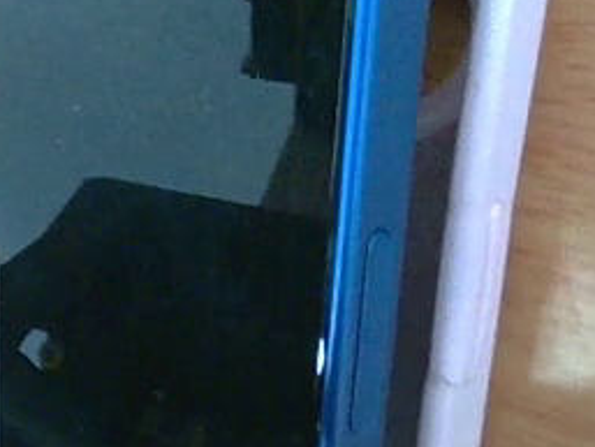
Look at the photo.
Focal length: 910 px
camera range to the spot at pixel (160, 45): 9.6cm
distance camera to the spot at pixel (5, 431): 12.6cm
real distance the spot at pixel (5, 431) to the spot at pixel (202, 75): 6.4cm
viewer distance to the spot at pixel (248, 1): 8.8cm
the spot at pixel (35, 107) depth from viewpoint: 11.2cm
